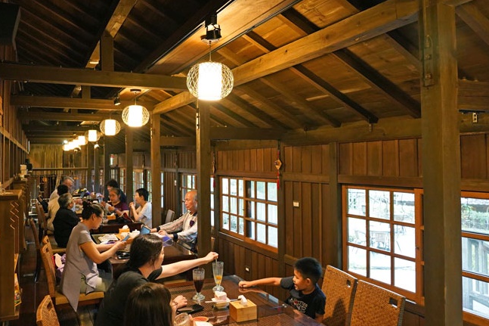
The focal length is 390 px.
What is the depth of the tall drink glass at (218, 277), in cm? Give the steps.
Edge pixels: (217, 260), (217, 291)
Real size: about 22.4 cm
Size in pixels = 291 - 260 = 31 px
Distance from the camera = focal length * real size / size in pixels = 390 * 22.4 / 31 = 281.8 cm
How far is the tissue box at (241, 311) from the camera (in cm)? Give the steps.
Edge pixels: (229, 311), (257, 311)
Real size: about 18.1 cm
Size in pixels = 257 - 229 = 28 px
Distance from the camera = focal length * real size / size in pixels = 390 * 18.1 / 28 = 252.1 cm
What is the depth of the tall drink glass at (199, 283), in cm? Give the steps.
Edge pixels: (199, 267), (199, 304)
Real size: about 25.7 cm
Size in pixels = 304 - 267 = 37 px
Distance from the camera = focal length * real size / size in pixels = 390 * 25.7 / 37 = 270.9 cm
